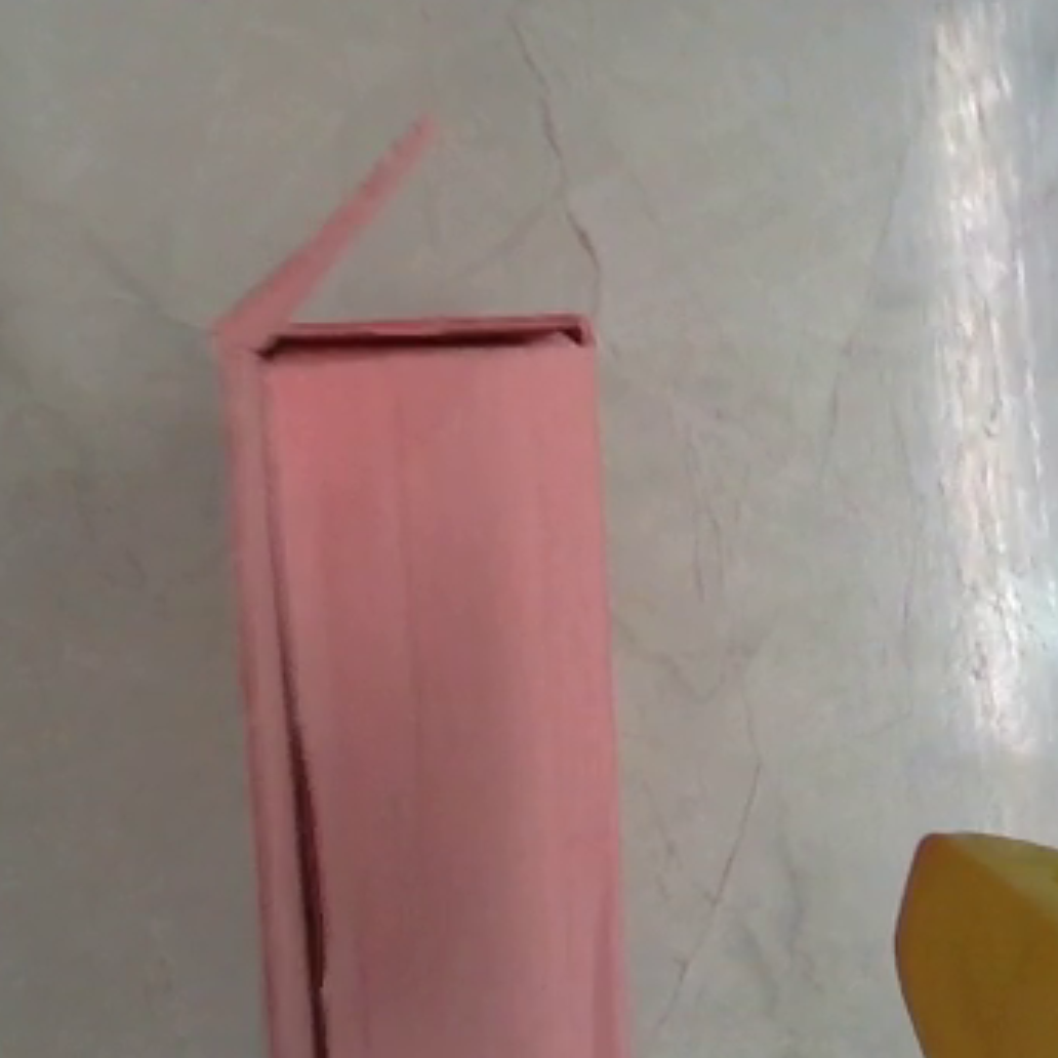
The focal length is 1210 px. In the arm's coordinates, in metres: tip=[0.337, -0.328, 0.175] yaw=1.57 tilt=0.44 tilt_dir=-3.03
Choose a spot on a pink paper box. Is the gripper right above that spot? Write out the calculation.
Pink paper box: pixel (435, 724)
Where the gripper would land: (383, 749)
Error right in the image ≈ 0.006 m
Error up in the image ≈ 0.003 m
Image right, in the arm's axes = (cos(yaw), sin(yaw)) = (cos(1.57), sin(1.57)) = (0.001, 1.000)
Image up, in the arm's axes = (-sin(yaw), cos(yaw)) = (-1.000, 0.001)
Move = error right × image right + error up × image up = 0.006 × (0.001, 1.000) + 0.003 × (-1.000, 0.001) = (-0.003, 0.006) m
New position = tip + move = (0.337, -0.328) + (-0.003, 0.006) = (0.334, -0.322) m
Length of the move = √((-0.003)² + 0.006²) = 0.007 m
Lined up (within 0.02 m)? 0.007 < 0.02, so yes
